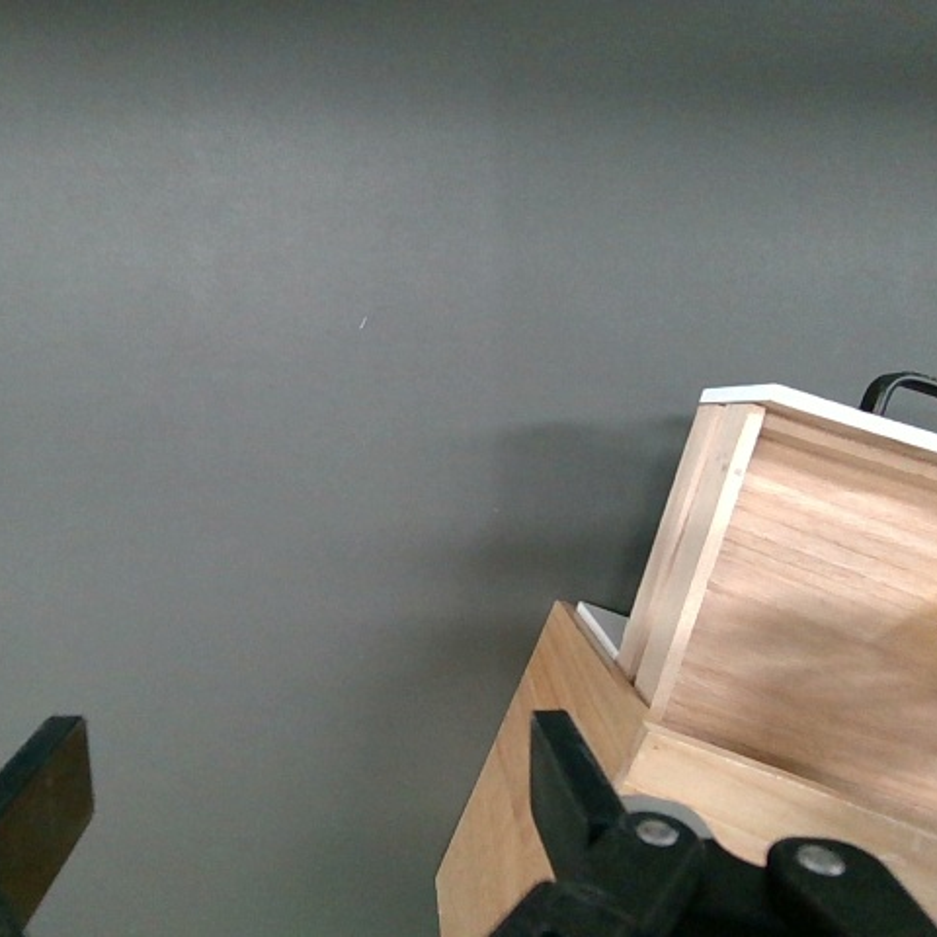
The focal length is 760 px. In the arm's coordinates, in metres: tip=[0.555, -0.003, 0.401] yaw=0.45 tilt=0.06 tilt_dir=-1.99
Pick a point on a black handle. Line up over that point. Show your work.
Black handle: at (883, 389)
Going straight down, the gripper lands at: (373, 489)
Offset right in the picture ~ 0.298 m
Offset up in the picture ~ 0.072 m
Picture right, in the arm's axes = (cos(yaw), sin(yaw)) = (cos(0.45), sin(0.45)) = (0.900, 0.435)
Picture up, in the arm's axes = (-sin(yaw), cos(yaw)) = (-0.435, 0.900)
Move = offset right * picture right + offset up * picture up = 0.298 * (0.900, 0.435) + 0.072 * (-0.435, 0.900) = (0.237, 0.194) m
Goal = tip + move = (0.555, -0.003) + (0.237, 0.194) = (0.792, 0.191) m
Distance to move = sqrt(0.237**2 + 0.194**2) = 0.306 m
Lined up before the move (within 0.02 m)? 0.306 >= 0.02, so no
